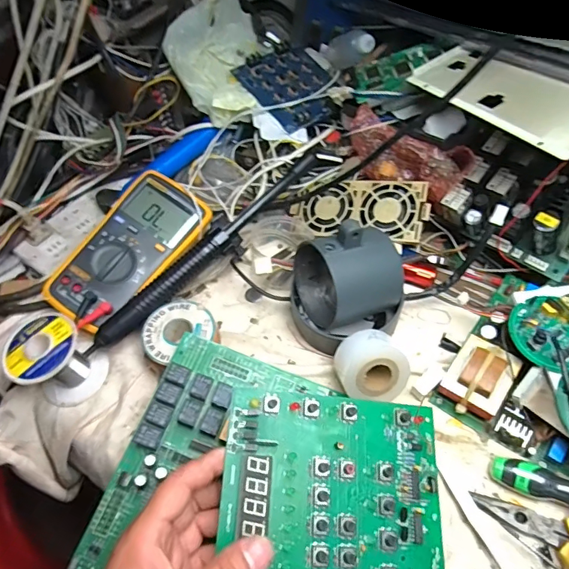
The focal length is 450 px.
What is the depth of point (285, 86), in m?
0.560
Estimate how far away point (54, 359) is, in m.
0.380
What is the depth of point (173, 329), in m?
0.426
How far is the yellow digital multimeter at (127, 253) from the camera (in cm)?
47.0
